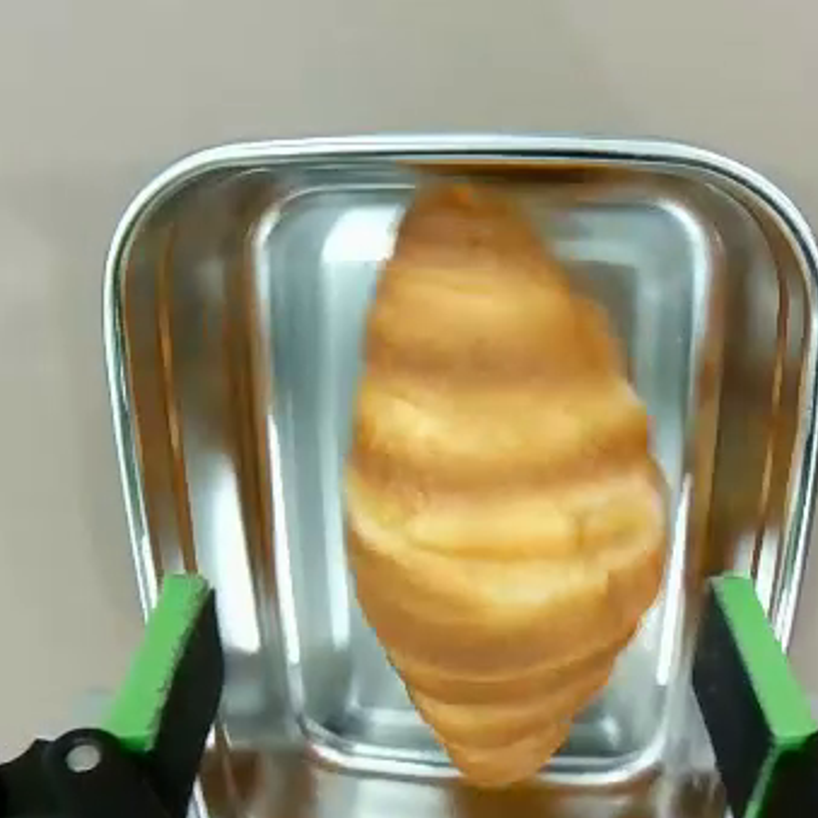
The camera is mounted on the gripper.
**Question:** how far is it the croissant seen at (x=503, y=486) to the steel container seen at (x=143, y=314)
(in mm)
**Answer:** 72 millimeters

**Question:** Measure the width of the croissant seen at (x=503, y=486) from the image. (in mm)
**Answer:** 60 millimeters

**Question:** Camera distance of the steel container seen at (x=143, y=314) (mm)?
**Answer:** 153 millimeters

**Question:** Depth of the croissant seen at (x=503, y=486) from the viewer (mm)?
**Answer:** 151 millimeters

